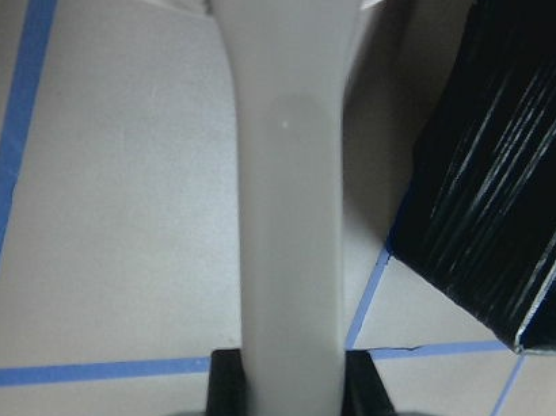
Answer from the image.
Question: Give the depth of point (156, 254) relative to the camera. Report lengths in centimeters. Round it.
Answer: 29 centimetres

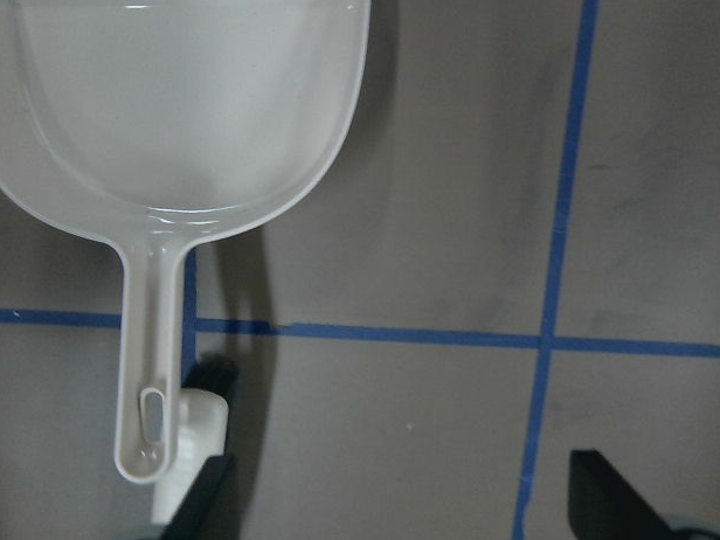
Question: Give the depth of point (511, 229) relative to the camera. Report lengths in centimeters. Round it.
Answer: 36 centimetres

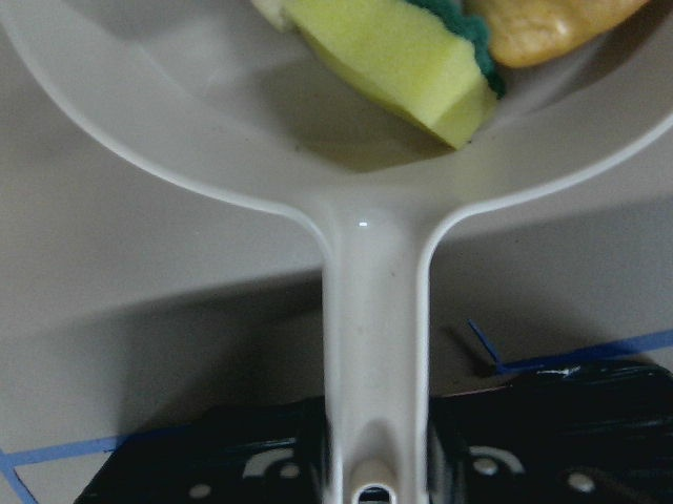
Question: Give the depth of point (69, 439) relative to the camera. Report lengths in centimeters. Round it.
Answer: 28 centimetres

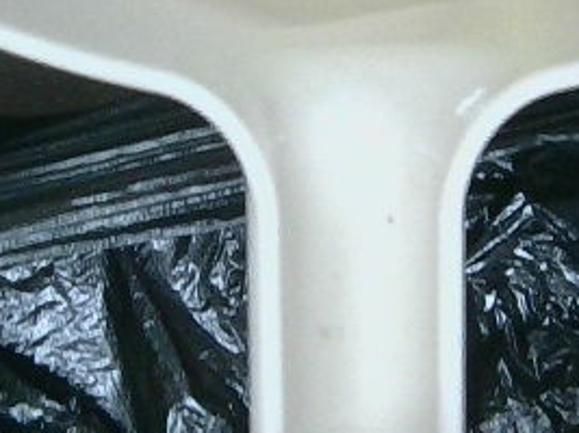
Question: Give the depth of point (55, 241) relative to the camera. Report lengths in centimeters. Round it.
Answer: 27 centimetres

